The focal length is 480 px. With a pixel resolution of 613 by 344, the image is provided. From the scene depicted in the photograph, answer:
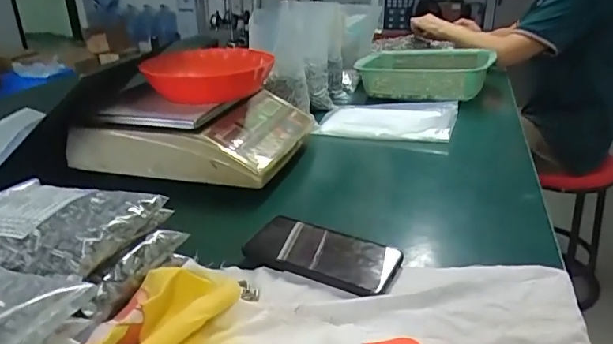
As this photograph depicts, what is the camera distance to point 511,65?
1.117 m

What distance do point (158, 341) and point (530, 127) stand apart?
3.607 ft

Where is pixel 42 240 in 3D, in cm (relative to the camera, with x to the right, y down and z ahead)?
(-21.8, 5.6, 39.4)

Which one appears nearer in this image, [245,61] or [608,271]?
[245,61]

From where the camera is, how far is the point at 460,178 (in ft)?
2.307

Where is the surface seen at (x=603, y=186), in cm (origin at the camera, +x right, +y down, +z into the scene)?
(85.2, 4.2, 137.5)

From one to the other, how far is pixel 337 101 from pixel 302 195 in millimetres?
439

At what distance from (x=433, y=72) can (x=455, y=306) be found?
26.51 inches

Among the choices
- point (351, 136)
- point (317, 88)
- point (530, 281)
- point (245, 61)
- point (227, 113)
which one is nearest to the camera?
point (530, 281)

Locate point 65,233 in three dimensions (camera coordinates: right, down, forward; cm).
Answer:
(-20.3, 5.2, 40.3)

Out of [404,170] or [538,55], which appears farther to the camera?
[538,55]

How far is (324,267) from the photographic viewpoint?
0.488m

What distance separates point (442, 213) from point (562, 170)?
0.886 m

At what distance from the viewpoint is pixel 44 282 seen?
0.346 meters

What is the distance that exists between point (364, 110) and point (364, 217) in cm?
36.8

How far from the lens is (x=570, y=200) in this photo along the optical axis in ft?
4.724

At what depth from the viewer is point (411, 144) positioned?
32.87 inches

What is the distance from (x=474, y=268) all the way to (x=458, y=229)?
0.307ft

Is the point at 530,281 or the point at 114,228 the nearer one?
the point at 114,228

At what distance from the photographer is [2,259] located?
385 mm

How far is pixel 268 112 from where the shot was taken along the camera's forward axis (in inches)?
31.36

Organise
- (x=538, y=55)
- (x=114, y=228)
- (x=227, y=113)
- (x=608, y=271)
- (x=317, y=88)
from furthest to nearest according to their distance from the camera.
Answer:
(x=608, y=271)
(x=538, y=55)
(x=317, y=88)
(x=227, y=113)
(x=114, y=228)

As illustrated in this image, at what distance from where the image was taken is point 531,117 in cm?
129.5
